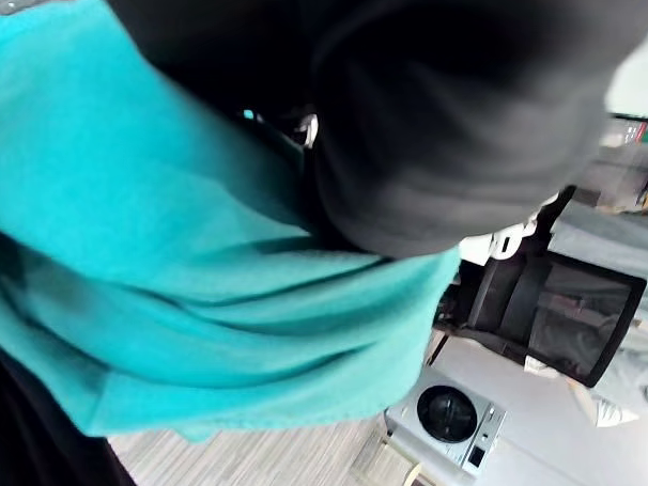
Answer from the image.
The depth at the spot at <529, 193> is 6.7 cm.
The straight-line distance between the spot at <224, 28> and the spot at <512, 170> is 6.1 cm.
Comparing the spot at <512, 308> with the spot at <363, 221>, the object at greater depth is the spot at <512, 308>.
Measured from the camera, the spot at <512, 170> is 6.1 cm away.
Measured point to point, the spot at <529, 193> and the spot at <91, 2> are 11.1 cm apart.
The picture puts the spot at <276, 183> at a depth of 7.8 cm.
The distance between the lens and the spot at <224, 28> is 6.2 cm.
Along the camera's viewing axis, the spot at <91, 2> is 7.9 cm out.
